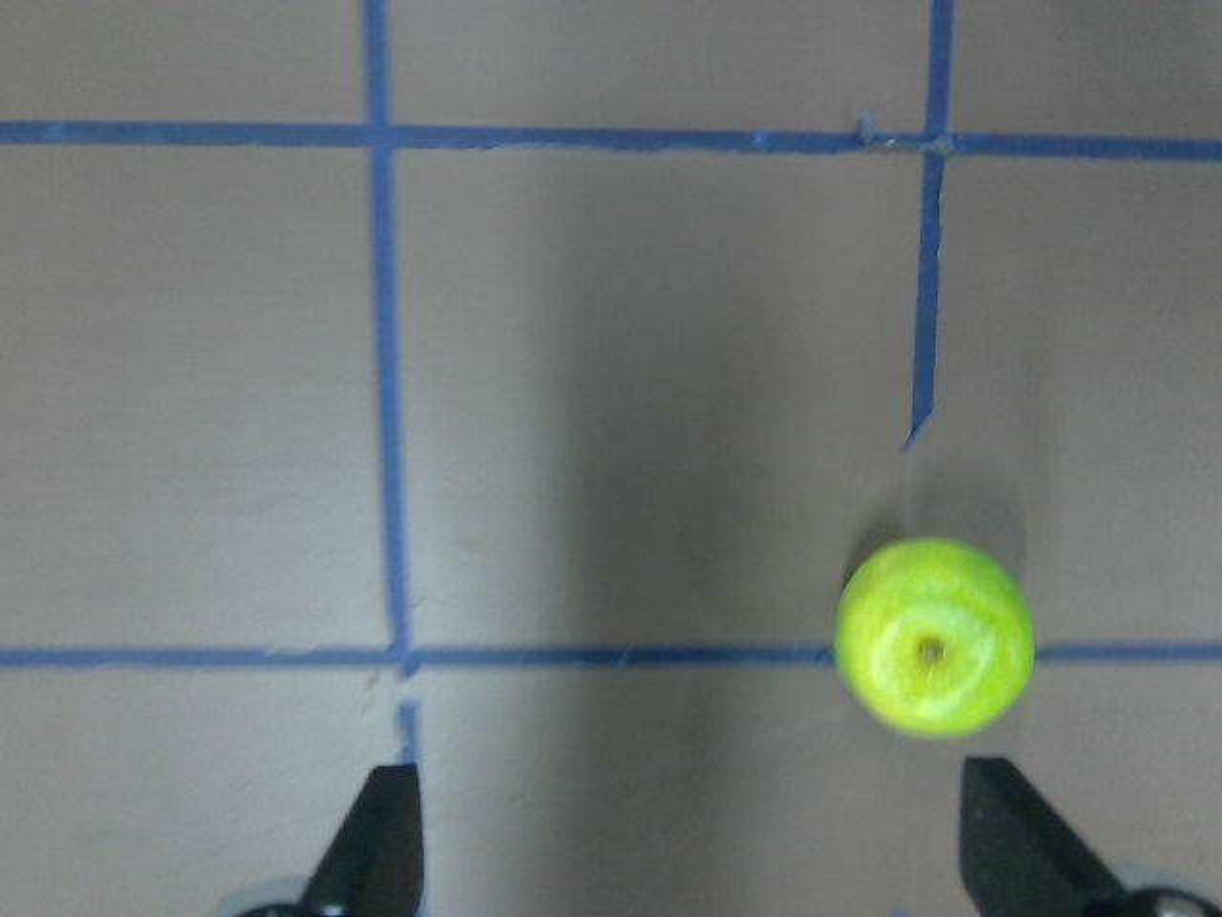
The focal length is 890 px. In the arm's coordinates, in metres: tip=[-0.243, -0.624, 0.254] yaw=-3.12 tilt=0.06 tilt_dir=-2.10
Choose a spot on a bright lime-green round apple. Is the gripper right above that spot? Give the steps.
Bright lime-green round apple: at (936, 640)
Spot straight below the gripper: (630, 552)
Gap right in the picture ~ 0.126 m
Gap up in the picture ~ -0.033 m
Picture right, in the arm's axes = (cos(yaw), sin(yaw)) = (cos(-3.12), sin(-3.12)) = (-1.000, -0.022)
Picture up, in the arm's axes = (-sin(yaw), cos(yaw)) = (0.022, -1.000)
Move = gap right * picture right + gap up * picture up = 0.126 * (-1.000, -0.022) + (-0.033) * (0.022, -1.000) = (-0.127, 0.030) m
New position = tip + move = (-0.243, -0.624) + (-0.127, 0.030) = (-0.370, -0.594) m
Length of the move = sqrt((-0.127)**2 + 0.030**2) = 0.130 m
Lined up (within 0.02 m)? 0.130 >= 0.02, so no
